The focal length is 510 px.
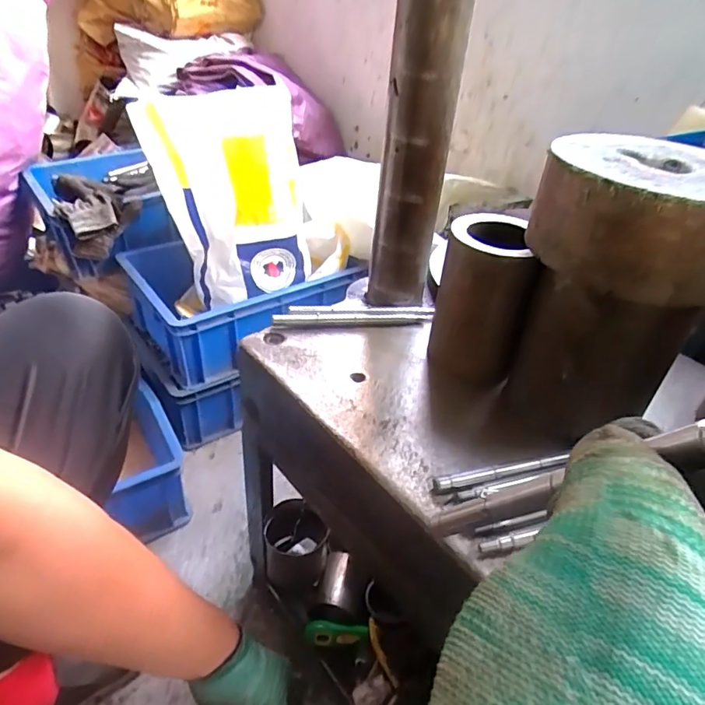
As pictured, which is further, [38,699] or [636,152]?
[38,699]

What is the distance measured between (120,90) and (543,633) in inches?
63.36

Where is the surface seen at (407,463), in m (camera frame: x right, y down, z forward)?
(0.043, 0.087, 0.402)

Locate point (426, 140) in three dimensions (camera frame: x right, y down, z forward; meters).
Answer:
(0.066, -0.190, 0.457)

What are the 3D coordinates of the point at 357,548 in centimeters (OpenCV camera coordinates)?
(0.4, 17.0, 44.2)

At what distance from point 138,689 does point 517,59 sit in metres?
1.218

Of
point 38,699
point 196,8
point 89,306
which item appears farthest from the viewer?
point 196,8

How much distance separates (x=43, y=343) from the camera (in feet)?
1.425

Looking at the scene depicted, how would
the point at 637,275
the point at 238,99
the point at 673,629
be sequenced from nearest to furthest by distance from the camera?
the point at 673,629
the point at 637,275
the point at 238,99

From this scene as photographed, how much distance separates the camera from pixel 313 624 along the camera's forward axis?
0.666 m

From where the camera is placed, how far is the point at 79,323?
0.464m

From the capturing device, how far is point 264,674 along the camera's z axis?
0.494m

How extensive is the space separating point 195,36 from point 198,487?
118.8cm

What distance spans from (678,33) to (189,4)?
115.2 centimetres

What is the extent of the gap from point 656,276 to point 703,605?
276mm

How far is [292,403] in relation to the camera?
469 mm

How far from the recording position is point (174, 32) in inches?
51.12

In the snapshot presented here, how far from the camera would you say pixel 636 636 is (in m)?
0.084

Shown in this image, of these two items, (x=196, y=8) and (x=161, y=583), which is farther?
(x=196, y=8)

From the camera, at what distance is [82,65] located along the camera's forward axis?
1.528 meters

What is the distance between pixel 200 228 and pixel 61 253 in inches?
12.98

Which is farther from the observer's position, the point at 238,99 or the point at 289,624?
the point at 238,99

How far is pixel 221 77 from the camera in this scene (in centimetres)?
118.6
